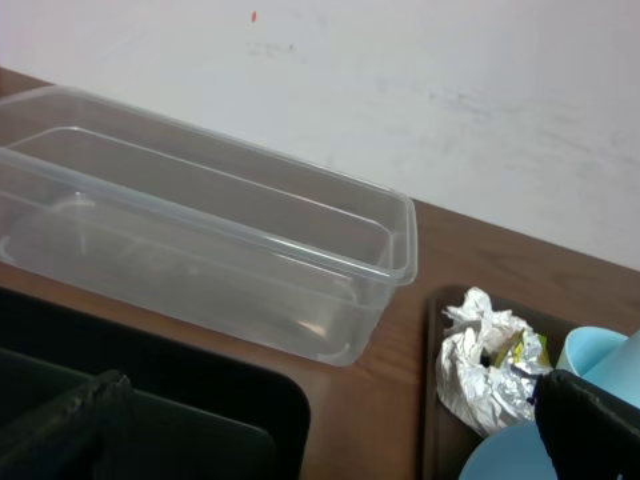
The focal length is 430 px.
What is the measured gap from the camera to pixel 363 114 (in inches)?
22.66

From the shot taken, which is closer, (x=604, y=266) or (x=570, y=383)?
(x=570, y=383)

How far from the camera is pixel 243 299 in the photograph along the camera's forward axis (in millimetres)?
308

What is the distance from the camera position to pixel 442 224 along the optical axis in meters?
0.574

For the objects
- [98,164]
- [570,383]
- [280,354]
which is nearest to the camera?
[570,383]

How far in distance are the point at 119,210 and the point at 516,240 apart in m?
0.507

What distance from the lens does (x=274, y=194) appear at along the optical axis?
15.59 inches

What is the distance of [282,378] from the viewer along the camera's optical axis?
248mm

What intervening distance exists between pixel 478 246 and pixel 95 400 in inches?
20.66

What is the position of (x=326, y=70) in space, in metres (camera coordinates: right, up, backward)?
(0.008, 0.219, -0.557)

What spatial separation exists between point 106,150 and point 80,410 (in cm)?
38.6

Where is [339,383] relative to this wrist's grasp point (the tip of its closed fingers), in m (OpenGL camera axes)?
(0.012, -0.069, -0.215)

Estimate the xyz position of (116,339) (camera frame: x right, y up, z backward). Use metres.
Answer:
(-0.118, -0.058, -0.254)

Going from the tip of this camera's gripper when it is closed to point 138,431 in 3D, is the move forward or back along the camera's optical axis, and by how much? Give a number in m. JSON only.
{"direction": "forward", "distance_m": 0.148}

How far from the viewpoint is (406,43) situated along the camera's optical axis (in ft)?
1.723

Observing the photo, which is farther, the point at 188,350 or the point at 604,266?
the point at 604,266

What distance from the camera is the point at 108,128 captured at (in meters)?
0.402

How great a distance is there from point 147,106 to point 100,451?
24.39 inches

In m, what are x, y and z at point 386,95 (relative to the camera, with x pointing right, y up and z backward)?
(0.086, 0.188, -0.559)

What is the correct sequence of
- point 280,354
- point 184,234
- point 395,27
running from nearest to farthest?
point 184,234, point 280,354, point 395,27

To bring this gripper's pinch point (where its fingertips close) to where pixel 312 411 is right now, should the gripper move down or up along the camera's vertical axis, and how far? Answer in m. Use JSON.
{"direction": "down", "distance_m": 0.079}

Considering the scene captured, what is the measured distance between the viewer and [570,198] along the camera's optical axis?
22.89 inches

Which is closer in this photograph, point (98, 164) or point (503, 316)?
point (503, 316)

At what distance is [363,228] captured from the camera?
388 millimetres

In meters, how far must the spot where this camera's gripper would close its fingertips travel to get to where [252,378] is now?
0.168

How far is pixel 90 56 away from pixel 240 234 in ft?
1.614

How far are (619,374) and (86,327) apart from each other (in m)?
0.357
